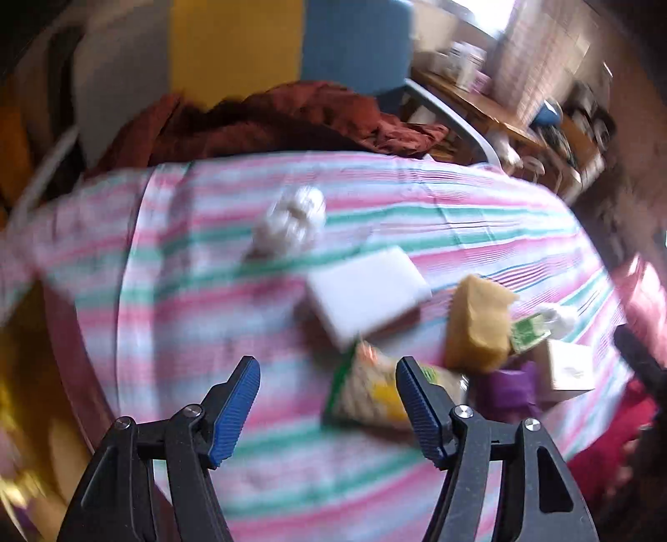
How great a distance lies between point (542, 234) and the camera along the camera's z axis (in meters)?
0.332

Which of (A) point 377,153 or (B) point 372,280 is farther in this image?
(A) point 377,153

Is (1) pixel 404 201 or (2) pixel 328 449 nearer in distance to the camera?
(2) pixel 328 449

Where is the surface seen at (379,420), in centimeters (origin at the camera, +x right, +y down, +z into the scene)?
(3.4, 8.5, 15.4)

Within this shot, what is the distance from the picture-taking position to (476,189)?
33.8 centimetres

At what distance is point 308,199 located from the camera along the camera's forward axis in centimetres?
20.9

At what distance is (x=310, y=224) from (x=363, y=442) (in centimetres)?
17.6

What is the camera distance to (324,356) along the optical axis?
185 mm

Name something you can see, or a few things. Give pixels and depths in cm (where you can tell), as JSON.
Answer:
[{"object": "small green box", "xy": [527, 332], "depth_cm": 19.4}, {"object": "striped tablecloth", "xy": [209, 292], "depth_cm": 19.3}, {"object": "green-and-yellow snack packet", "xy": [375, 392], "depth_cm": 15.8}, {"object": "purple wrapper", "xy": [507, 390], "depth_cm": 16.3}, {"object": "yellow sponge", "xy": [475, 329], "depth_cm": 16.5}, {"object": "cream box", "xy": [567, 369]}]

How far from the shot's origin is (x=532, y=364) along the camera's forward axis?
175 mm

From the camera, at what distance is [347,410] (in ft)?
0.512

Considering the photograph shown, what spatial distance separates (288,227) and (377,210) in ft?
0.375

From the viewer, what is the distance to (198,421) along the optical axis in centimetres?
6.9

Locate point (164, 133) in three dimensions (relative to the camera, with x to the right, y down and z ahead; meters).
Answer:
(-0.284, -0.274, 0.313)

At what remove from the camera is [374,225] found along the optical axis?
10.07 inches

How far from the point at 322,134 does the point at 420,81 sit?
0.885 meters

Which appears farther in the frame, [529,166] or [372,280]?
[529,166]

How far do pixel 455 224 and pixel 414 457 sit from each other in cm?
26.2
